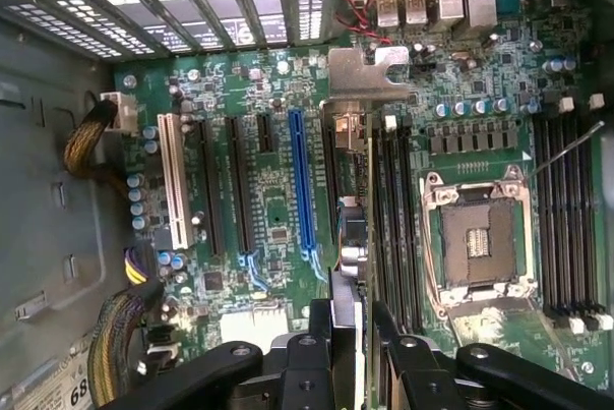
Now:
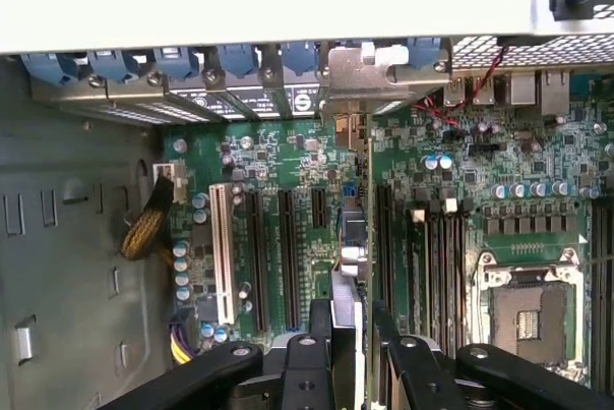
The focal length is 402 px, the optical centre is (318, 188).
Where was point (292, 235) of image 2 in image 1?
[240, 161]
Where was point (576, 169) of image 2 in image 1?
[516, 87]
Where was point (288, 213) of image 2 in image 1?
[235, 139]
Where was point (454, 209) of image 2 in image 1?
[394, 125]
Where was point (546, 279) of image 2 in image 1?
[492, 196]
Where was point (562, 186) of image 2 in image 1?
[501, 102]
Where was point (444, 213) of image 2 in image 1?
[386, 132]
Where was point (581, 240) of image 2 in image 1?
[525, 157]
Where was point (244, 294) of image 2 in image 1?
[197, 220]
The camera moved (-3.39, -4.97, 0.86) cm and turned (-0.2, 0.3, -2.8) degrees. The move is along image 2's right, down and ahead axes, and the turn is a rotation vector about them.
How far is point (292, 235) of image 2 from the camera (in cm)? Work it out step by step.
Same point in image 1: (240, 161)
Lens distortion: small
Without the rotation = (240, 161) rotated by (0.2, -0.3, 2.8) degrees = (239, 156)
Parallax in y = 156 - 235 = -79 px
Pixels from centre = 156 - 188 = -32 px
Depth = (focal length * move down - pixels from centre * move ahead) / parallax = (402 * (-4.97) - (-32) * 0.86) / (-79) = (-1997.94 - (-27.52)) / (-79) = -1970.42 / (-79) = 24.9 cm
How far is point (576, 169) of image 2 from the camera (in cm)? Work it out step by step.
Same point in image 1: (516, 87)
Lens distortion: small
Without the rotation = (516, 87) rotated by (0.2, -0.3, 2.8) degrees = (518, 95)
Parallax in y = 95 - 169 = -74 px
Pixels from centre = 95 - 188 = -93 px
Depth = (focal length * move down - pixels from centre * move ahead) / parallax = (402 * (-4.97) - (-93) * 0.86) / (-74) = (-1997.94 - (-79.98)) / (-74) = -1917.96 / (-74) = 25.9 cm
